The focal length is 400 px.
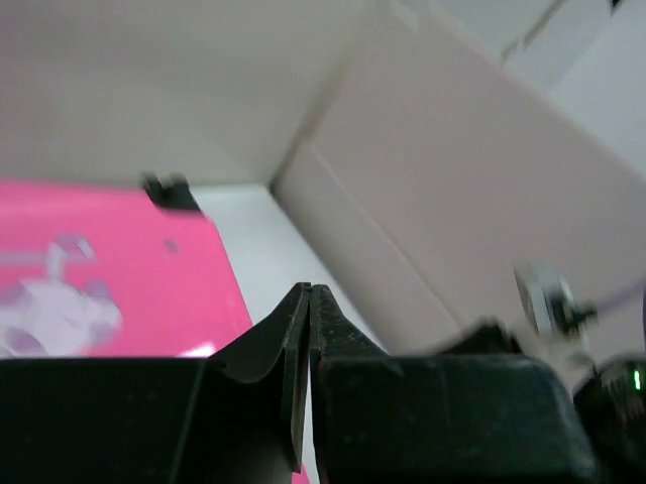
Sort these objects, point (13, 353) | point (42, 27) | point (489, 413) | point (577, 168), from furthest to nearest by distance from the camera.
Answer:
1. point (577, 168)
2. point (42, 27)
3. point (13, 353)
4. point (489, 413)

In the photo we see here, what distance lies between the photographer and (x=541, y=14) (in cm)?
124.2

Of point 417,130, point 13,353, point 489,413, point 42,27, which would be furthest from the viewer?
point 417,130

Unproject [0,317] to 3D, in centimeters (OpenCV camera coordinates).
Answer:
(-22.1, 4.7, 26.5)

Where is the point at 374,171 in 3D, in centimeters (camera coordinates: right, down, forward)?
(10.3, -15.9, 83.0)

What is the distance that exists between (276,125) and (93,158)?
36.4 cm

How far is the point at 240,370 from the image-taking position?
7.1cm

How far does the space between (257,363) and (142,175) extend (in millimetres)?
730

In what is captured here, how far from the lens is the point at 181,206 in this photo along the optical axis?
0.456 meters

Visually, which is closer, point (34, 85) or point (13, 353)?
point (13, 353)

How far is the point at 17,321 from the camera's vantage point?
26.9 cm

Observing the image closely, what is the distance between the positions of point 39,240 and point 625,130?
2018 mm

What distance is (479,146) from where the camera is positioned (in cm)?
68.9

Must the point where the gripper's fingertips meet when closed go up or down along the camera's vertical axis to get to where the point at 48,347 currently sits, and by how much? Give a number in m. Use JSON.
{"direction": "down", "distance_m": 0.053}

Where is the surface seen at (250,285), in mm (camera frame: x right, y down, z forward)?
(-141, 71, 741)

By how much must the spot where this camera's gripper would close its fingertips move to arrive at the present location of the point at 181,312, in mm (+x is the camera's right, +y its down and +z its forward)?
(-122, 41, 199)

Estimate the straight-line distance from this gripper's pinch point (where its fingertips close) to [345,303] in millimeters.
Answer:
741

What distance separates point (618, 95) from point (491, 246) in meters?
1.440

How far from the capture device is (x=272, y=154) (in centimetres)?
91.1

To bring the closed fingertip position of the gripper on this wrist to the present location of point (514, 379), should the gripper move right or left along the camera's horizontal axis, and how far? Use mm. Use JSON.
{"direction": "right", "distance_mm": 21}

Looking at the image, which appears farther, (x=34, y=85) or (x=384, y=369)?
(x=34, y=85)

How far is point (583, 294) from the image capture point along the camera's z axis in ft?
2.035

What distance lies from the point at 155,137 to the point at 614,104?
71.63 inches

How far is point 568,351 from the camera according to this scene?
0.263m

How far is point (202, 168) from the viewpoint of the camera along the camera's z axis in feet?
2.619

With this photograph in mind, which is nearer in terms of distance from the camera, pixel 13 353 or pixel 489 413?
pixel 489 413

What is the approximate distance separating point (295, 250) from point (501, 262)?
1.398 ft
